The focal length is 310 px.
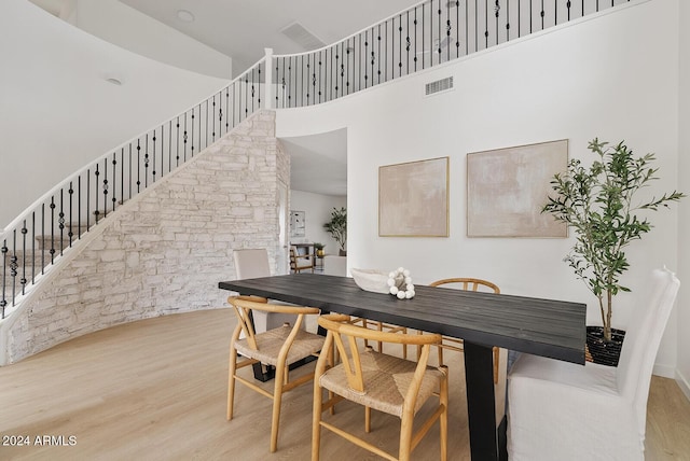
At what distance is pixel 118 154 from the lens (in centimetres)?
523

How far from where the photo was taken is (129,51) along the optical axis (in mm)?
5594

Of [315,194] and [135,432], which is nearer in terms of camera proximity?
[135,432]

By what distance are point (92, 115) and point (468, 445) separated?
643 cm

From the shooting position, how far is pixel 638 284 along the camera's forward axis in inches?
107

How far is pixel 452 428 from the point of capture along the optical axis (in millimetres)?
1913

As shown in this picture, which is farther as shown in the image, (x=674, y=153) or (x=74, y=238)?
(x=74, y=238)

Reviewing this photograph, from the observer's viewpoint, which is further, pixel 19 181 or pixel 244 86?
pixel 244 86

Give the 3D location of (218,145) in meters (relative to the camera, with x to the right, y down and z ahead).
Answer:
(-2.01, -1.35, 4.97)

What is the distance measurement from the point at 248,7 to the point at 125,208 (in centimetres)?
418

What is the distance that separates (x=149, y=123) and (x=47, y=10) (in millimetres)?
1926

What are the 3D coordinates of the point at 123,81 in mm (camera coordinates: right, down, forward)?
(-3770, -2541, 5320)

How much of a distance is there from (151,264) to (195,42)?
16.7ft

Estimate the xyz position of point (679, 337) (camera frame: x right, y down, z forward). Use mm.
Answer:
(2698, 864, 2520)

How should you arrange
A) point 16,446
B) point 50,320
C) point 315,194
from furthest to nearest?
point 315,194 > point 50,320 > point 16,446

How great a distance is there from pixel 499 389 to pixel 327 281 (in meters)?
1.56

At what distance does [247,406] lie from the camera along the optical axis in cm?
215

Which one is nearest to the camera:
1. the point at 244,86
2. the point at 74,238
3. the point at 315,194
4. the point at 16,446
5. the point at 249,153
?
the point at 16,446

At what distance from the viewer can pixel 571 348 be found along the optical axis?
44.1 inches

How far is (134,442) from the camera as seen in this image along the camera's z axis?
178cm

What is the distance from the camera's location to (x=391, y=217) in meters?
4.12

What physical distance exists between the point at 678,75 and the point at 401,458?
143 inches

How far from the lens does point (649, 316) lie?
1.24 metres
